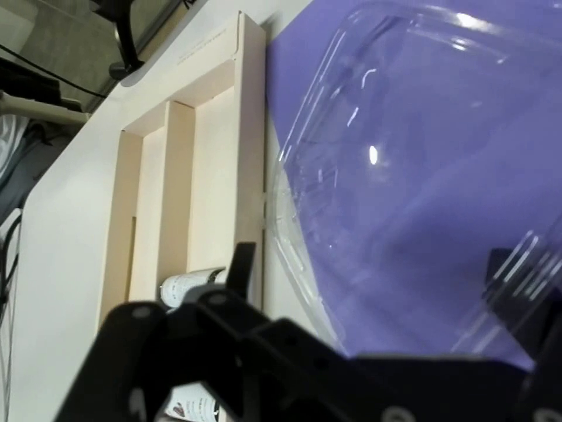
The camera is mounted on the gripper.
Query: Which is the closer of the two, the spot at pixel x=472, y=182 or the spot at pixel x=40, y=102?
[A] the spot at pixel x=40, y=102 [B] the spot at pixel x=472, y=182
Result: [B] the spot at pixel x=472, y=182
Query: Check whether the distance from the camera to the spot at pixel x=111, y=372 is below 20 cm.
[A] No [B] Yes
Result: [B] Yes
Query: how far away is the spot at pixel x=8, y=31 from the spot at pixel x=362, y=394
[A] 273.8 cm [B] 502.2 cm
Result: [B] 502.2 cm
Query: Depth to the spot at pixel x=542, y=251, please.
[A] 29.4 cm [B] 17.2 cm
Result: [B] 17.2 cm
